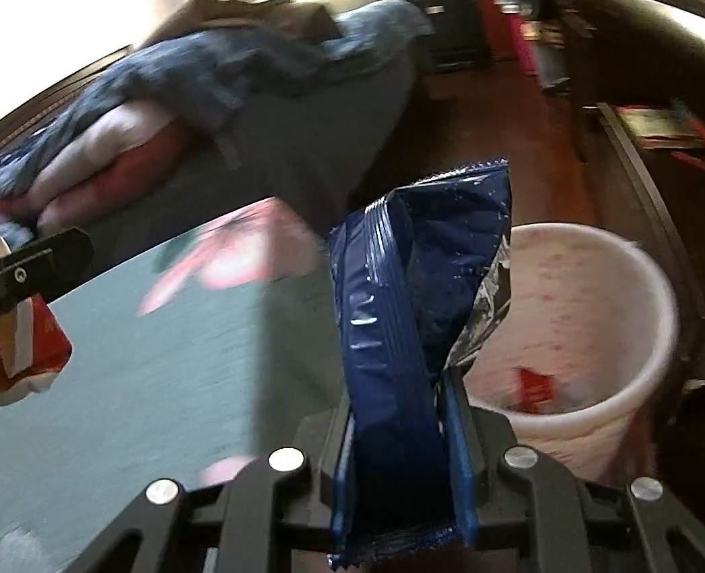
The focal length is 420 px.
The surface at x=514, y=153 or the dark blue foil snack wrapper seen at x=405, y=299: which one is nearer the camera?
The dark blue foil snack wrapper seen at x=405, y=299.
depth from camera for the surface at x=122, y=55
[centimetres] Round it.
240cm.
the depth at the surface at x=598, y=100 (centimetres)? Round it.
68cm.
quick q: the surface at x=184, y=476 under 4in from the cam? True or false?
False.
